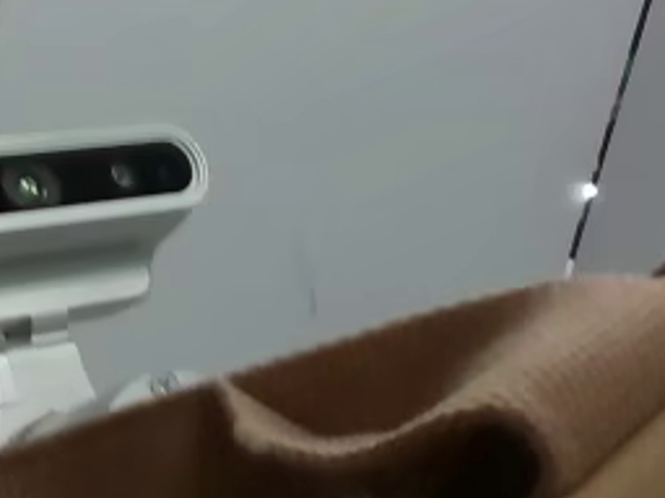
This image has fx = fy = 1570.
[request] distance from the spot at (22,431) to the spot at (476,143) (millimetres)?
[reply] Approx. 621 mm
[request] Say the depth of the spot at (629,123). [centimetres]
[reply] Approx. 97.7 cm
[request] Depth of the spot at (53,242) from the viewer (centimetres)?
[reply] Approx. 36.6 cm
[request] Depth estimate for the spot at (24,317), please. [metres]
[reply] Approx. 0.371 m
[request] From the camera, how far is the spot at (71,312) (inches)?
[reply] Approx. 15.1 in
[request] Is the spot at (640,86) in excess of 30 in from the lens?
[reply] Yes
